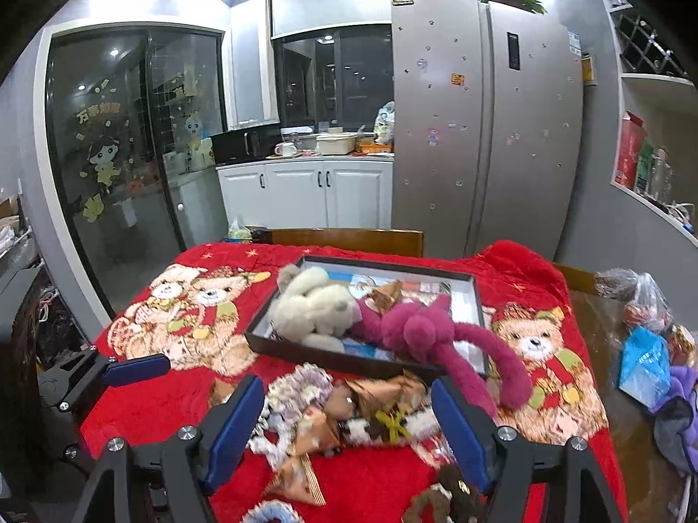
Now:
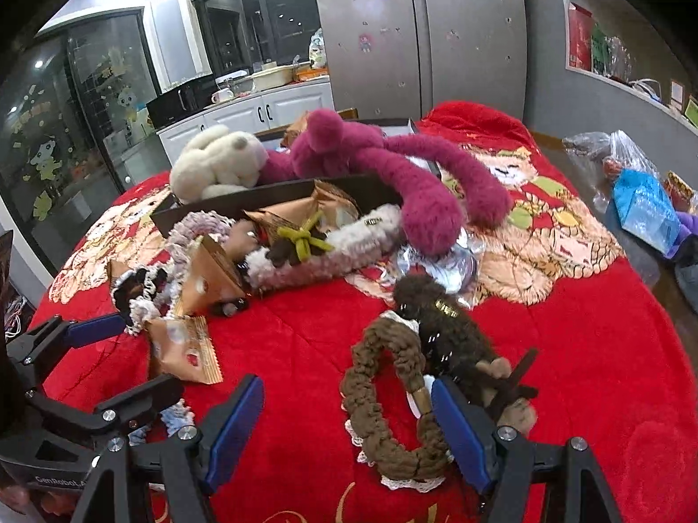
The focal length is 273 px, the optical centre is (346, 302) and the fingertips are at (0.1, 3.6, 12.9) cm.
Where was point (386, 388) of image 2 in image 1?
[427, 522]
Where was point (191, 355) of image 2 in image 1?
[306, 487]
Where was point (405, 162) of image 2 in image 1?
[467, 364]
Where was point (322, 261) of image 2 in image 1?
[401, 440]
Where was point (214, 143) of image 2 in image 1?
[316, 294]
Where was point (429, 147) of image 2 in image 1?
[486, 344]
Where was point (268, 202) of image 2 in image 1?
[362, 373]
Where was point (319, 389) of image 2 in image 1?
[389, 518]
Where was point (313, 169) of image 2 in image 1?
[399, 346]
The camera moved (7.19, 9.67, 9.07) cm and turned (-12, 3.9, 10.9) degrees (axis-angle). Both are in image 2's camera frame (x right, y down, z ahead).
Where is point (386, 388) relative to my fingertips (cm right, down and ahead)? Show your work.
Same point in image 1: (427, 522)
Lens distortion: too large to triangulate
Estimated depth ~ 13.6 cm
Right of the camera ~ 2.1 cm
Down from the camera ~ 4.4 cm
From the fingertips = (right, down, depth) - fingertips = (2.1, 4.4, 13.6) - (0.1, 3.6, 12.9) = (2.0, 0.8, 0.7) cm
Between the fingers? yes
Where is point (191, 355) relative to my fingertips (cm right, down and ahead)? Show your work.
Same point in image 1: (306, 487)
Lens distortion: too large to triangulate
Estimated depth ~ 14.7 cm
Right of the camera ~ -9.6 cm
Down from the camera ~ 3.2 cm
From the fingertips = (right, down, depth) - fingertips = (-9.6, 3.2, 14.7) - (0.1, 3.6, 12.9) = (-9.7, -0.4, 1.8) cm
Between the fingers? no
